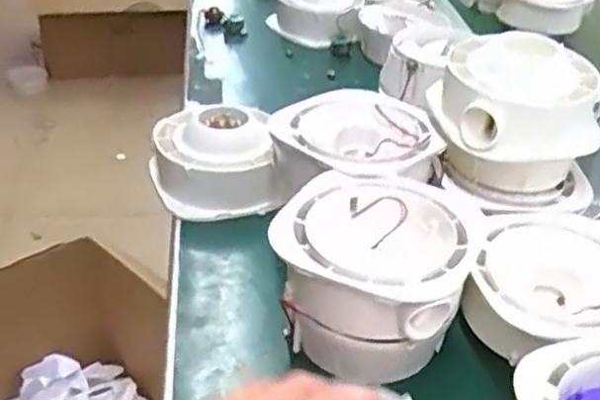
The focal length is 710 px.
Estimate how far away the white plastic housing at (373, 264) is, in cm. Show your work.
Edges: (373, 176), (373, 385)
Actual span ≈ 15.6 cm
Span in the image = 385 − 176 = 209 px
Distance from the camera = focal length × actual span ÷ span in the image = 710 × 15.6 ÷ 209 = 53.0 cm
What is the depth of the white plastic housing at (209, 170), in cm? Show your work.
Edges: (148, 164), (276, 164)
Actual span ≈ 12.3 cm
Span in the image = 276 − 148 = 128 px
Distance from the camera = focal length × actual span ÷ span in the image = 710 × 12.3 ÷ 128 = 68.2 cm
